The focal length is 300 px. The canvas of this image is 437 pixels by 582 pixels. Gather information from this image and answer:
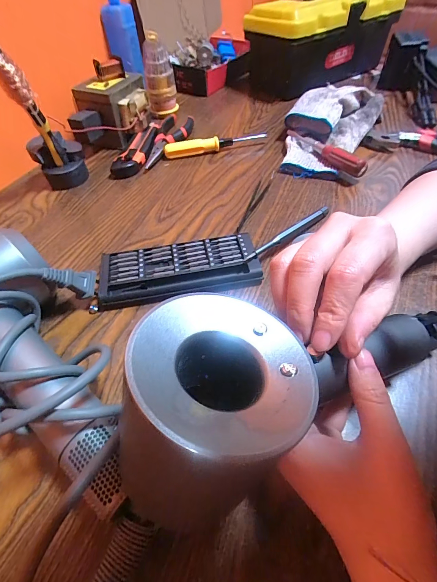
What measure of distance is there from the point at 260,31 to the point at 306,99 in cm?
16.4

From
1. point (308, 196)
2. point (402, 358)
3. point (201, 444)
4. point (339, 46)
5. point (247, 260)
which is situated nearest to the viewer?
point (201, 444)

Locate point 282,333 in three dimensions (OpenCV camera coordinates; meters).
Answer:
(0.030, 0.020, 0.141)

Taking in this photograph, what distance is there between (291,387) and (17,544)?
194 mm

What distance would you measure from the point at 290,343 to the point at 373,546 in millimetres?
97

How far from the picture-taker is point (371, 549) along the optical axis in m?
0.13

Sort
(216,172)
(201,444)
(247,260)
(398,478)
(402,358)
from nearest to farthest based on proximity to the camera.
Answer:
1. (201,444)
2. (398,478)
3. (402,358)
4. (247,260)
5. (216,172)

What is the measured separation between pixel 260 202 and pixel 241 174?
0.238ft

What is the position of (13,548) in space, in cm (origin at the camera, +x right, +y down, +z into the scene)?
(-12.0, 15.1, 17.5)

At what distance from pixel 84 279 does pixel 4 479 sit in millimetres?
154

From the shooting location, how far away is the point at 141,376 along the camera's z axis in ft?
0.34

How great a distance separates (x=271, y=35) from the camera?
1.626ft

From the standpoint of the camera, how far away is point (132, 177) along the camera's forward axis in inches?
16.72

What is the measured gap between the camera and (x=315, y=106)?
449mm

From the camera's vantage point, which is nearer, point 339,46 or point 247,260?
point 247,260

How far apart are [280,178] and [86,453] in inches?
15.11

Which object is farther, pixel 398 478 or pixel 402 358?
pixel 402 358

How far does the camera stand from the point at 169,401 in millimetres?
101

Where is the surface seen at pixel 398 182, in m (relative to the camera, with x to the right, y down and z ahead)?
(0.236, -0.142, 0.389)

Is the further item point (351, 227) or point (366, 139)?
point (366, 139)

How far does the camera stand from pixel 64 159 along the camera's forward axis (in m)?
0.40

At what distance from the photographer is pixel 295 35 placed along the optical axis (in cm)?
47.1

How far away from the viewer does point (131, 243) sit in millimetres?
340
